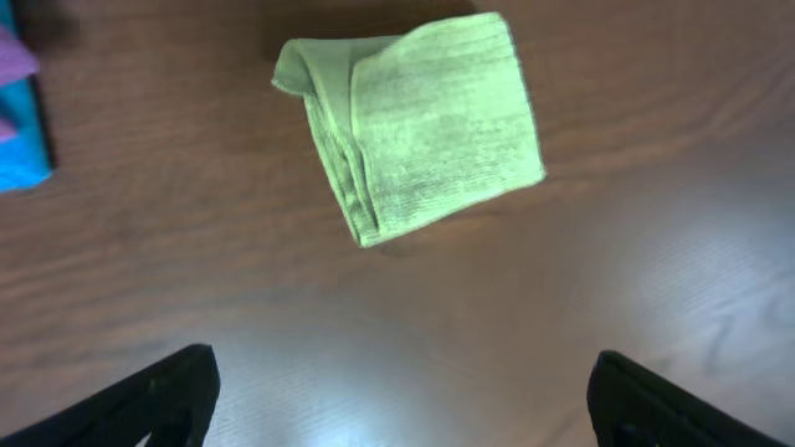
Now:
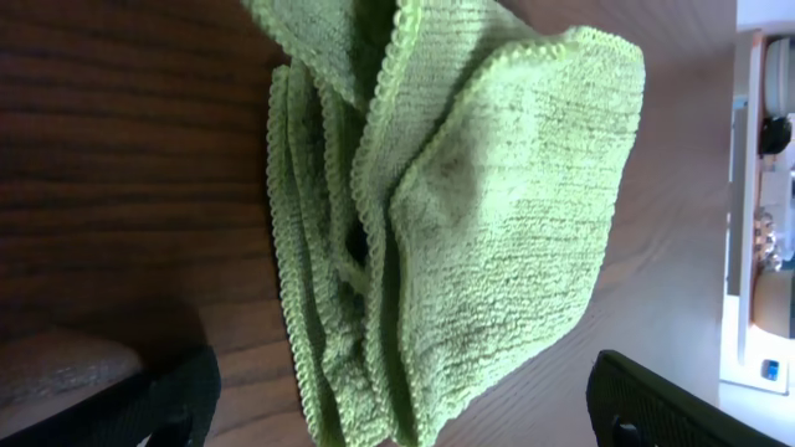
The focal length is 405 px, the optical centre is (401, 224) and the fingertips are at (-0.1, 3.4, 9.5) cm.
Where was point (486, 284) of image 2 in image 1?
[424, 165]
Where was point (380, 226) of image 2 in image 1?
[348, 148]
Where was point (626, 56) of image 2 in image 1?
[465, 25]
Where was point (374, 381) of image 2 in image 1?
[364, 210]
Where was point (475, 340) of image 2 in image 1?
[417, 192]
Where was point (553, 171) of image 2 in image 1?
[455, 96]
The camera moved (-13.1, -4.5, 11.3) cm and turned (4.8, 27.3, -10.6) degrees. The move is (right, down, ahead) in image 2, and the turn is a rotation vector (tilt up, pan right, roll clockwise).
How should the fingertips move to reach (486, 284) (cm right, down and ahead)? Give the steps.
Same point in image 1: (424, 165)
Lens distortion: small
With the camera's turn undone = (424, 165) rotated by (-4.8, -27.3, 10.6) degrees = (231, 183)
Disparity in x = 231 - 486 = -255 px
Pixels from centre = 231 - 401 = -170 px
Depth = (focal length * move right - pixels from centre * move ahead) / disparity = (405 * (-13.1) - (-170) * 11.3) / (-255) = (-5305.5 - (-1921)) / (-255) = -3384.5 / (-255) = 13.3 cm
Right of the camera = (x - centre x) * depth / focal length = (486 - 401) * 13.3 / 405 = 2.8 cm
Down from the camera = (y - centre y) * depth / focal length = (284 - 224) * 13.3 / 405 = 2.0 cm
Offset = (right, down, depth) - fingertips = (2.8, 2.0, 13.3) - (-0.1, 3.4, 9.5) = (2.9, -1.4, 3.8) cm
Would the fingertips close on that exact spot? no
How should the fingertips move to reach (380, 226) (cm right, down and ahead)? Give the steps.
Same point in image 1: (348, 148)
Lens distortion: small
With the camera's turn undone = (348, 148) rotated by (-4.8, -27.3, 10.6) degrees = (140, 142)
Disparity in x = 140 - 380 = -240 px
Pixels from centre = 140 - 401 = -261 px
Depth = (focal length * move right - pixels from centre * move ahead) / disparity = (405 * (-13.1) - (-261) * 11.3) / (-240) = (-5305.5 - (-2949.3)) / (-240) = -2356.2 / (-240) = 9.8 cm
Right of the camera = (x - centre x) * depth / focal length = (380 - 401) * 9.8 / 405 = -0.5 cm
Down from the camera = (y - centre y) * depth / focal length = (226 - 224) * 9.8 / 405 = 0.0 cm
Offset = (right, down, depth) - fingertips = (-0.5, 0.0, 9.8) - (-0.1, 3.4, 9.5) = (-0.4, -3.4, 0.3) cm
Would the fingertips close on that exact spot? no
